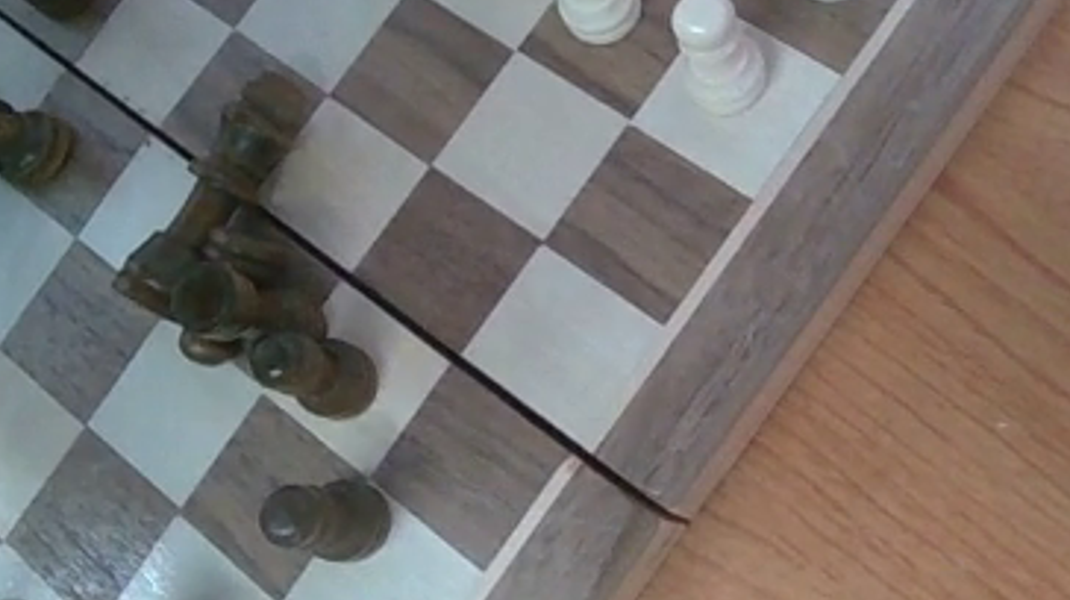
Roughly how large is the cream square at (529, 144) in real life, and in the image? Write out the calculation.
Real span ≈ 2.9 cm
Endpoints: (491, 202), (570, 84)
Span in the image = √((570 − 491)² + (202 − 84)²) = 142 px
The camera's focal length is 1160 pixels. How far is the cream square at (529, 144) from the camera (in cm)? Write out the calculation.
Depth = focal length × real span / span in the image = 1160 × 2.9 / 142 = 23.7 cm
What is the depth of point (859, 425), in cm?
23.3
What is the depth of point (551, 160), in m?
0.232
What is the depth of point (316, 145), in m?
0.246
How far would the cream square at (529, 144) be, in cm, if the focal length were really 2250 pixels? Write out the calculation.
Depth = focal length × real span / span in the image = 2250 × 2.9 / 142 = 46.0 cm
